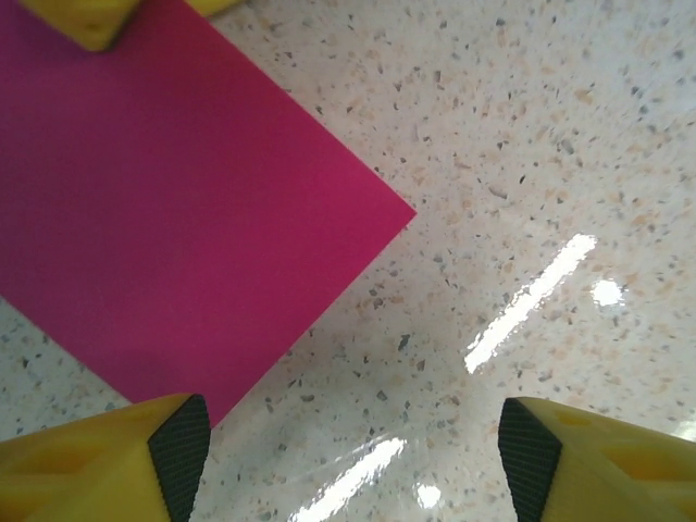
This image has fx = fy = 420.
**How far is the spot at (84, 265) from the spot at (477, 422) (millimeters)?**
123 mm.

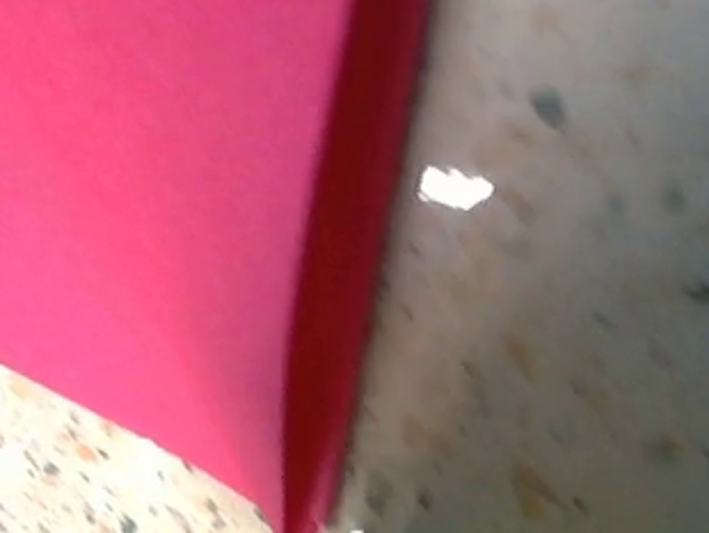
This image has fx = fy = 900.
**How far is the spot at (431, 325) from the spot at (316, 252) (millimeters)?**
12 mm.

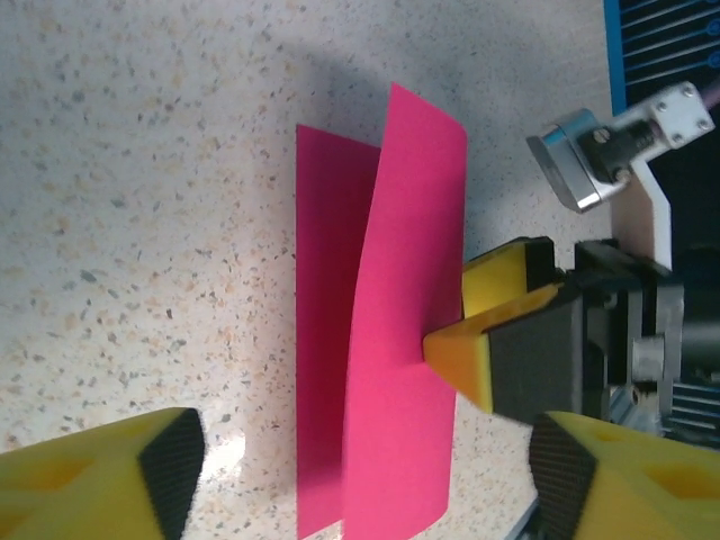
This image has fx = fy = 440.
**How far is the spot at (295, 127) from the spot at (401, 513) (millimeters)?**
190 mm.

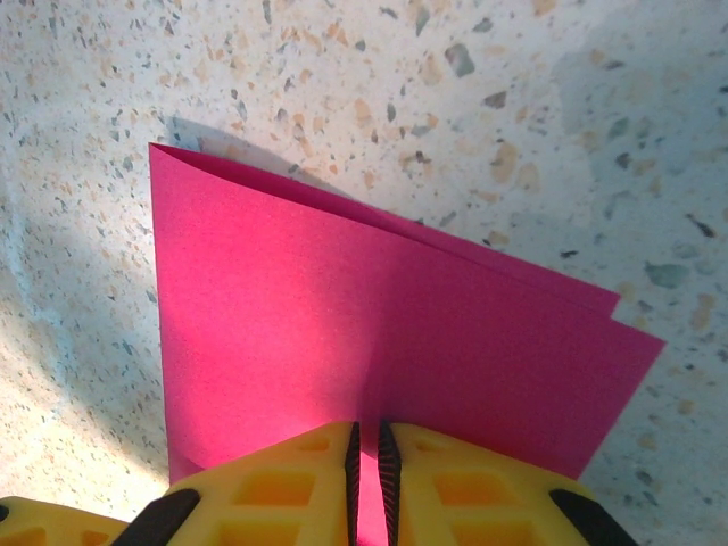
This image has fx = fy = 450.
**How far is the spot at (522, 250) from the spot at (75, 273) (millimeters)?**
133 mm.

